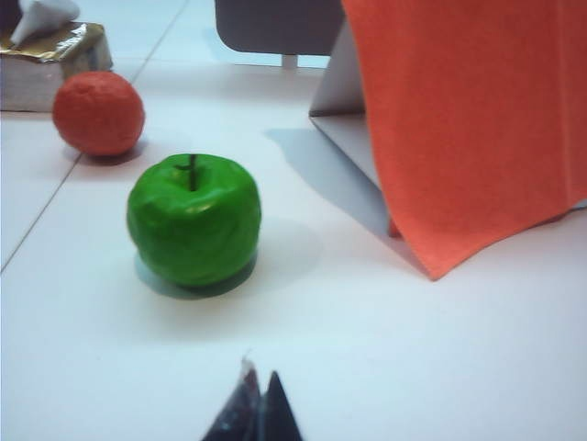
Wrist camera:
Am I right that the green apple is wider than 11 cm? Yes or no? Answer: No
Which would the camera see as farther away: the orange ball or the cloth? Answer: The orange ball sits farther back.
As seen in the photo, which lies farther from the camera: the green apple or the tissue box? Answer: I'd go with the tissue box.
